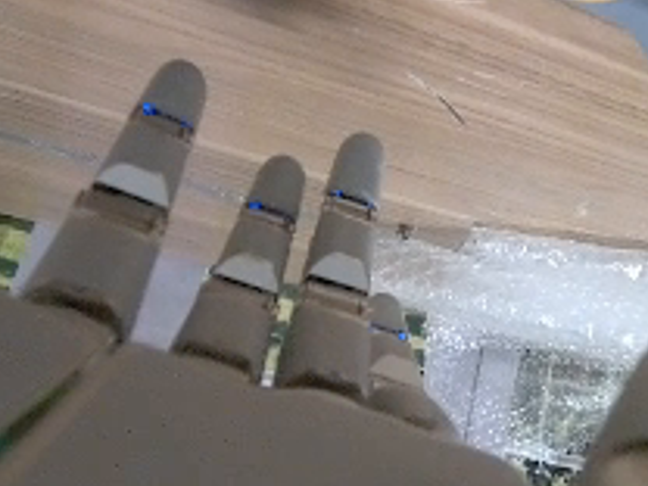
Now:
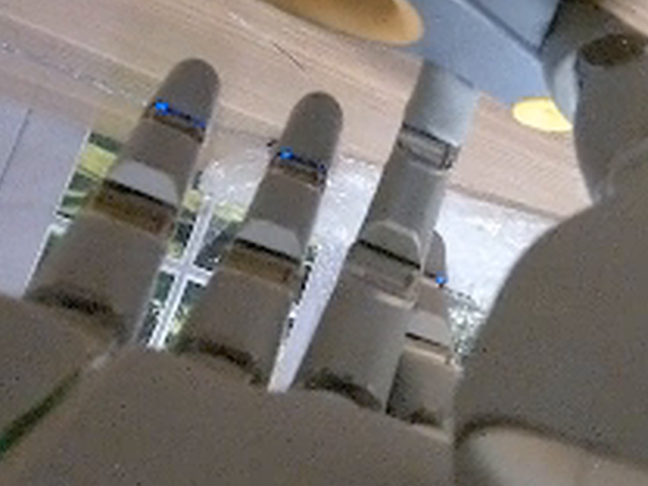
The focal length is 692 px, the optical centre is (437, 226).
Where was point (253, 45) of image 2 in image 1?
[419, 106]
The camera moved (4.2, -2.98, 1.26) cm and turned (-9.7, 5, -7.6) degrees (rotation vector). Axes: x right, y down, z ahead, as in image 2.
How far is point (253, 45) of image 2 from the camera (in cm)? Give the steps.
In image 1: (419, 106)
Lens distortion: small, but non-square pixels can throw off triangulation
Estimated depth ≈ 23.2 cm
